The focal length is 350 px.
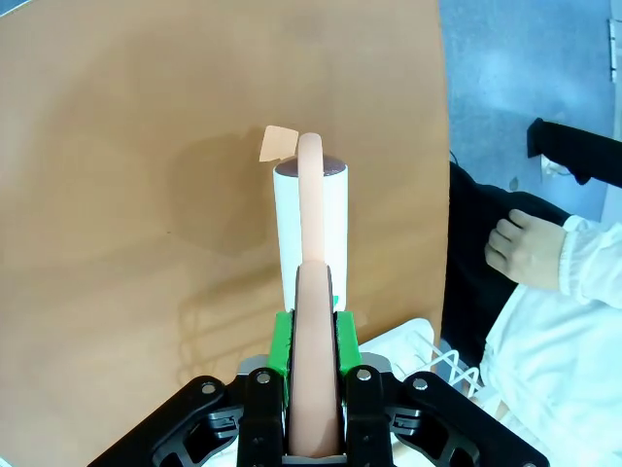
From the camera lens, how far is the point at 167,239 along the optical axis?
242mm

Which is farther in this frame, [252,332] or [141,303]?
[252,332]

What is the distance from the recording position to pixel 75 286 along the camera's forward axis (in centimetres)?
22.3

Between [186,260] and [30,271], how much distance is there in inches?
4.96

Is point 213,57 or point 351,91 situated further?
point 351,91

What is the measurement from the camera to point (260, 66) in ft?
0.716

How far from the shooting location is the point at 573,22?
130.2 cm

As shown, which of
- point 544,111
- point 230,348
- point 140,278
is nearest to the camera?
point 140,278

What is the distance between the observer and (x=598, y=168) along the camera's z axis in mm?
1166

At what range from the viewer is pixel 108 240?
223 mm

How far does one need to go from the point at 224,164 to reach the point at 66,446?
1.150 ft

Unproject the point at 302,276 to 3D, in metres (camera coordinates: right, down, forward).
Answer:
(-0.003, 0.016, 0.151)

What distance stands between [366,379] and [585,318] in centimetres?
43.4

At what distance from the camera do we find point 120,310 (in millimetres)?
246

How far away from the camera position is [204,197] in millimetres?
241

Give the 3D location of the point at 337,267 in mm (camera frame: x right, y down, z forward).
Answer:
(15, 15, 190)

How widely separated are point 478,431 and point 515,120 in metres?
1.686
